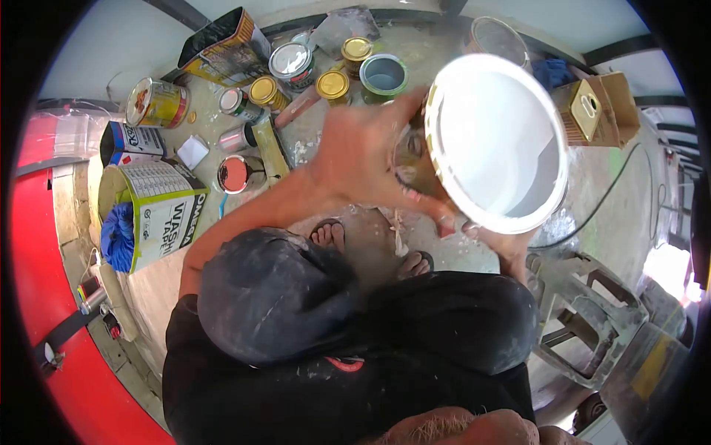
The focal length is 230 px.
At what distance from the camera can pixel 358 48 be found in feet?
1.267

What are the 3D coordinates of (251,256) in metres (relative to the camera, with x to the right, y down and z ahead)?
(-0.091, 0.021, 0.175)

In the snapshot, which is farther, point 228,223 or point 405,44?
point 405,44

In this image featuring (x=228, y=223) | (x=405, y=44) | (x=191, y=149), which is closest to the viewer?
(x=228, y=223)

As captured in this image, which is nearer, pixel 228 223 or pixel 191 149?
pixel 228 223

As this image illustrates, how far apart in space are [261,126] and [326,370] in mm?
601

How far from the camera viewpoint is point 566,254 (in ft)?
2.139

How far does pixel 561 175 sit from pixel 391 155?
17.6 cm

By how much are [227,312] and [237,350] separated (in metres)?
0.036

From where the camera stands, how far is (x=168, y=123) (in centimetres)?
48.2

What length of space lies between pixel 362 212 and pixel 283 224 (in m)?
0.384

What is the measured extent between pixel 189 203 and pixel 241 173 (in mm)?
204

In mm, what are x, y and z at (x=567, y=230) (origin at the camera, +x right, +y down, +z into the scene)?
(815, -5, 621)

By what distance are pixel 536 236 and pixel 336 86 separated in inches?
30.63

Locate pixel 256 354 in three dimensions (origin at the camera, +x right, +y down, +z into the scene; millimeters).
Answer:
(-87, 102, 156)

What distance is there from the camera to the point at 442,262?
0.654m

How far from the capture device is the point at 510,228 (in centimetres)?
16.6

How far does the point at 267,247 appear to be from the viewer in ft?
0.624

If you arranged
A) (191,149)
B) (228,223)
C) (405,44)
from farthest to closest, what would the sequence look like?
1. (191,149)
2. (405,44)
3. (228,223)

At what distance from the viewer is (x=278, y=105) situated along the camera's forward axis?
1.549 ft

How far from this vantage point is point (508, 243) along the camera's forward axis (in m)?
0.237

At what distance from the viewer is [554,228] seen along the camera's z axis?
24.48 inches
